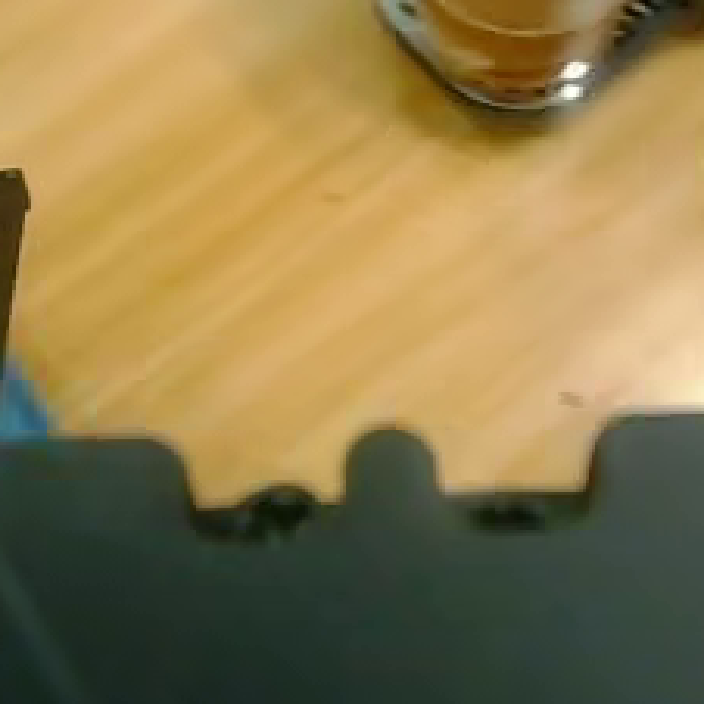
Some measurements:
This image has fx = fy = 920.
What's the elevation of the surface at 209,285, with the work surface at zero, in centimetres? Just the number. 0
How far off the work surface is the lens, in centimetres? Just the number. 28
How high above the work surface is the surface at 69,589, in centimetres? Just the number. 22
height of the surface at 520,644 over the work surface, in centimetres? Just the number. 22
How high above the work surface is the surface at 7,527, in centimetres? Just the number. 22
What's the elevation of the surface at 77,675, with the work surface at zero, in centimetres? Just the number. 22
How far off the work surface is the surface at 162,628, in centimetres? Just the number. 22
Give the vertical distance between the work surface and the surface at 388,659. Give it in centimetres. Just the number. 22
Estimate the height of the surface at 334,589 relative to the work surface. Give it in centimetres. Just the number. 22
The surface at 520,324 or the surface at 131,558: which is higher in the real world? surface at 131,558
